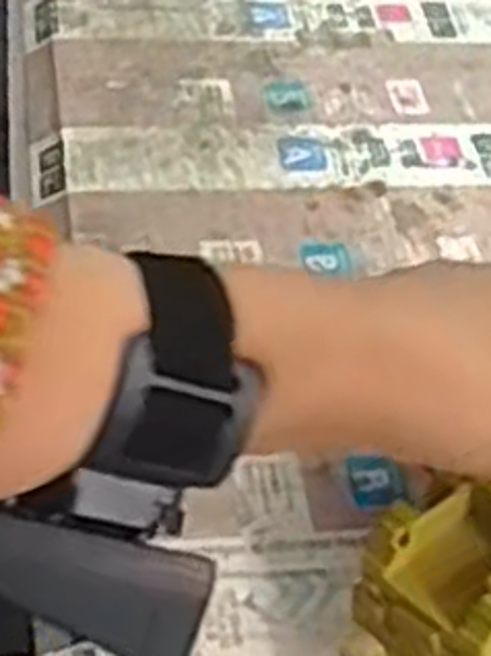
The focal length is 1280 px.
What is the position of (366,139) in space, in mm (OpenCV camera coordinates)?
(52, -82, 550)

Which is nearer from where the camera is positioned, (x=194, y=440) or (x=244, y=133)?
(x=194, y=440)

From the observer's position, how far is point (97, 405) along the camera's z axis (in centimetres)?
29.9

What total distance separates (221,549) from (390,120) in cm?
22.3

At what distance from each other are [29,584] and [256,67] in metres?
0.311

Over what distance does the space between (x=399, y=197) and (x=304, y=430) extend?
233 millimetres

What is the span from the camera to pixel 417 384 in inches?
12.64

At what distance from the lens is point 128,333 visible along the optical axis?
0.298m

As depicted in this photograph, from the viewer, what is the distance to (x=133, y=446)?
0.306 meters

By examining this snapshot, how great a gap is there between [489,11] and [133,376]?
0.392 meters

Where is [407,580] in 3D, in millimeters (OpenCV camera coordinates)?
(46, 71, 377)

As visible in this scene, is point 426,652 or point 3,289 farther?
point 426,652

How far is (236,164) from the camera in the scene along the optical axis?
53.2cm

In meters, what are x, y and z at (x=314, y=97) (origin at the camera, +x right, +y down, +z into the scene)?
(0.031, -0.102, 0.564)

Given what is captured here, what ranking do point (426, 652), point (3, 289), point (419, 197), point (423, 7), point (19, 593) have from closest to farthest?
point (3, 289) → point (19, 593) → point (426, 652) → point (419, 197) → point (423, 7)

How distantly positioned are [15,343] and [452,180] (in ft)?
0.997

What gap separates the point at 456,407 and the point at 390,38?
1.038 ft

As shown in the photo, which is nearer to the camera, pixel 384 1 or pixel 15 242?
pixel 15 242

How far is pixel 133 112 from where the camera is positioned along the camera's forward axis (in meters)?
0.543

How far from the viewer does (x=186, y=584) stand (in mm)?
329

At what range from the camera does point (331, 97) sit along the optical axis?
565mm

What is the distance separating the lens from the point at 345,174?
21.05 inches

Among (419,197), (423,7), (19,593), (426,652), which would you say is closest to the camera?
(19,593)
